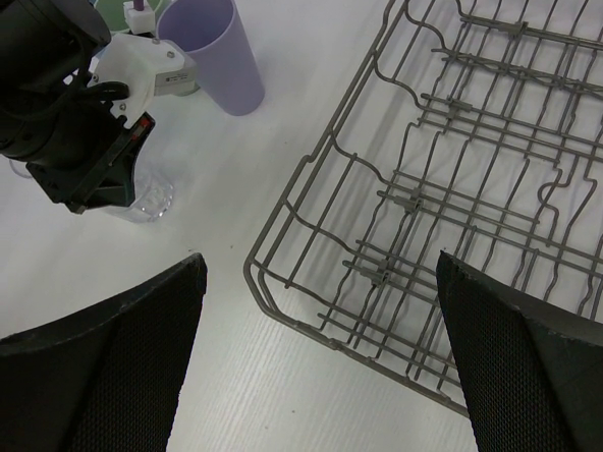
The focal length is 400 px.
Horizontal side of the fingertips where the upended lilac cup appears: left
The vertical direction in the picture that takes the dish rack seen at (485, 138) to the upended lilac cup is up.
The dish rack seen at (485, 138), compared to the upended lilac cup, appears on the right side in the image.
